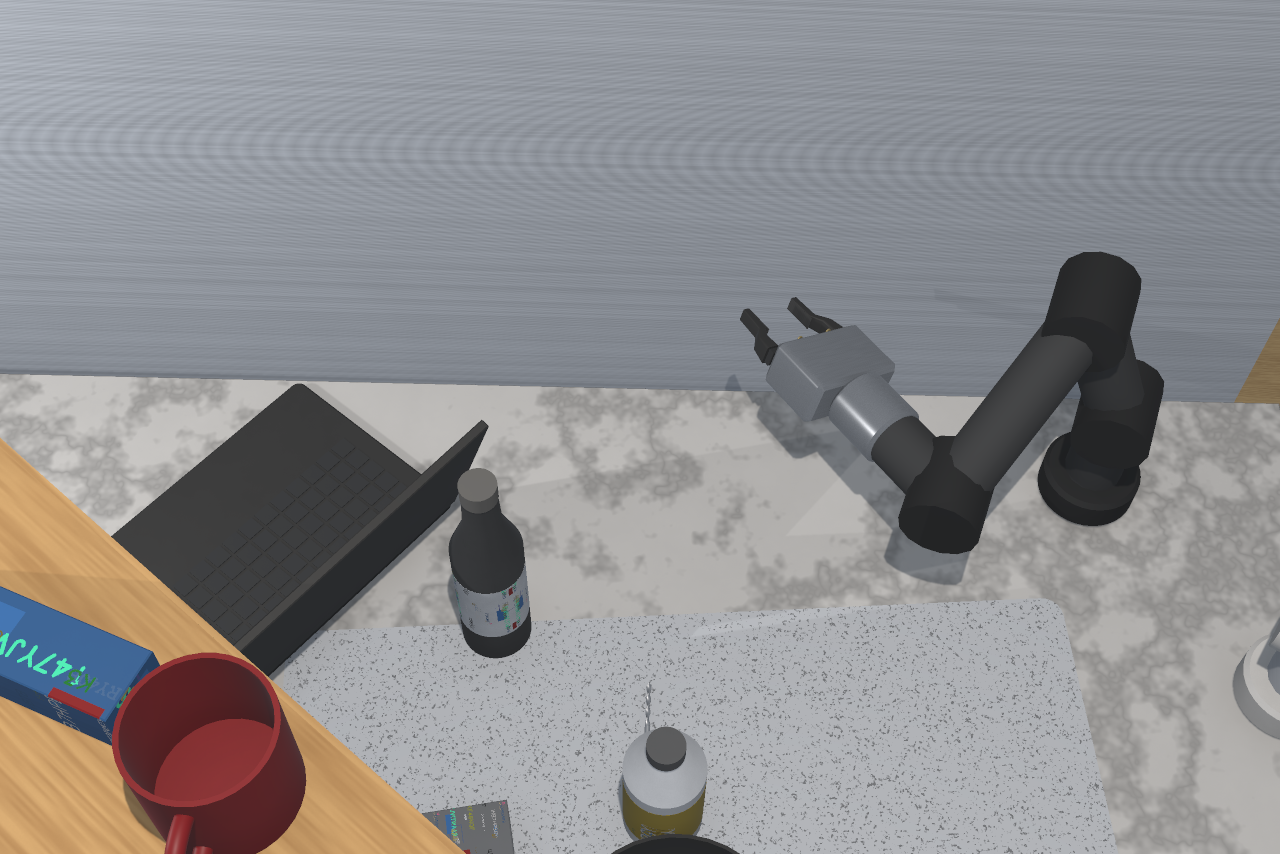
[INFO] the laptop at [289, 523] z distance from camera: 4.7 feet
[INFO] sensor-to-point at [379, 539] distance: 4.2 feet
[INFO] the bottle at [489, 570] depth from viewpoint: 4.1 feet
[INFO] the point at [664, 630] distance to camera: 4.6 feet
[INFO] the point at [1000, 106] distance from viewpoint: 4.4 feet
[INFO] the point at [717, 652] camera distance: 4.5 feet
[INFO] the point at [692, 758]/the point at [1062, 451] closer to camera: the point at [692, 758]
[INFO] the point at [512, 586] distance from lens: 4.2 feet
